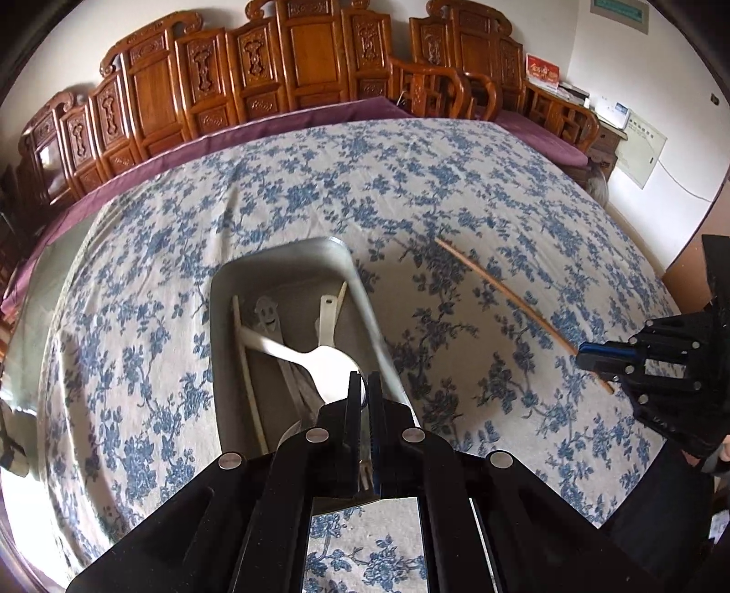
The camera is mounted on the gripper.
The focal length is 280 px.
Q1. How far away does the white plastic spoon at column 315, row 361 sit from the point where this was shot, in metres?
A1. 0.193 m.

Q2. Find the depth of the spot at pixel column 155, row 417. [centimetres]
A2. 19.8 cm.

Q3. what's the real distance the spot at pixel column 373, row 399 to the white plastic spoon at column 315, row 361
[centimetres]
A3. 9.9 cm.

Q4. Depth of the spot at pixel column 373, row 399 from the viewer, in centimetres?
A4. 10.1 cm.

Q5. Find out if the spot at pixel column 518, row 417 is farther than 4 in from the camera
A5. Yes.

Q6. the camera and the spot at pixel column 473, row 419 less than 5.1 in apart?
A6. No.

